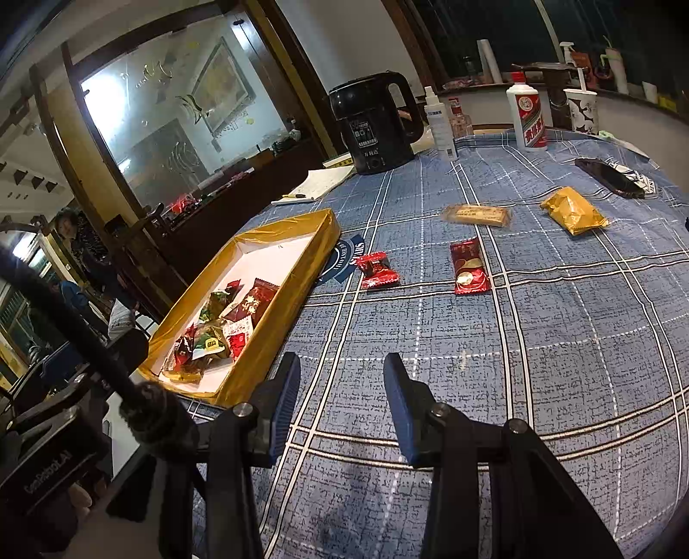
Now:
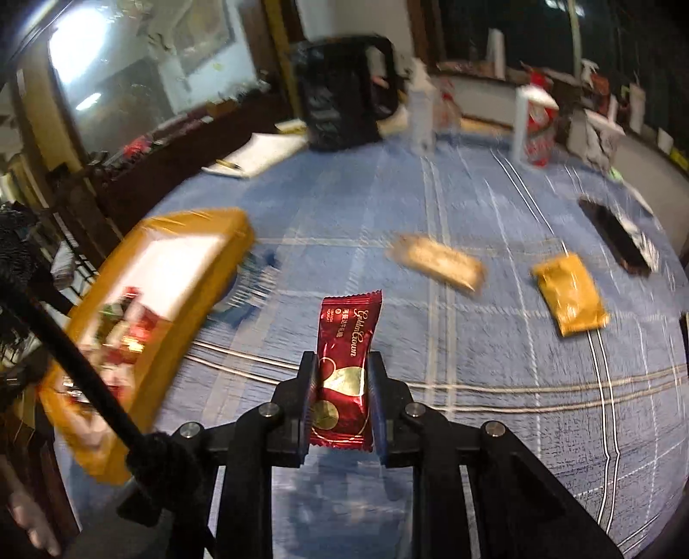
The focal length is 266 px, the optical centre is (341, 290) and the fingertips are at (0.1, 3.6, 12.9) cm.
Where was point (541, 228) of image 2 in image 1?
[546, 183]
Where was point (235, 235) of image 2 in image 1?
[330, 225]
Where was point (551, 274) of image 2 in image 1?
[555, 203]
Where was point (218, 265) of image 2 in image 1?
[321, 246]
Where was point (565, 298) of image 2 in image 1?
[568, 212]
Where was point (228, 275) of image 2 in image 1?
[329, 252]
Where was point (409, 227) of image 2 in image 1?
[452, 203]
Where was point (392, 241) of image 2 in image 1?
[442, 210]
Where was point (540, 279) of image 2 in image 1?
[548, 209]
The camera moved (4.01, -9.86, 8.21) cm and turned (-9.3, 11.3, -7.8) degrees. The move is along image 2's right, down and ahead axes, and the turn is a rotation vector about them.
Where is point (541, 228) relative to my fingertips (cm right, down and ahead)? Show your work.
Match in image 1: (546, 183)
Lens distortion: too large to triangulate
Depth by eye ~ 23.1 cm
Right of the camera ~ 22.7 cm
Down from the camera ~ -7.1 cm
From the fingertips = (right, down, depth) - fingertips = (22.7, -7.1, 23.1) - (0.1, 3.6, 12.9) = (22.6, -10.7, 10.2) cm
Between the fingers? no
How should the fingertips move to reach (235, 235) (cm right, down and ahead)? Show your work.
Match in image 1: (330, 225)
Lens distortion: small
Corrected for the turn = (330, 225) rotated by (9.3, -11.3, 7.8) degrees = (287, 170)
Disparity in y = 170 - 235 = -65 px
Pixels from centre = 170 - 290 = -120 px
Depth = (focal length * move down - pixels from centre * move ahead) / disparity = (266 * (-9.86) - (-120) * 8.21) / (-65) = (-2622.76 - (-985.2)) / (-65) = -1637.56 / (-65) = 25.2 cm
Right of the camera ~ -10.8 cm
Down from the camera ~ -5.6 cm
From the fingertips = (right, down, depth) - fingertips = (-10.8, -5.6, 25.2) - (0.1, 3.6, 12.9) = (-10.9, -9.2, 12.3) cm
Between the fingers? no
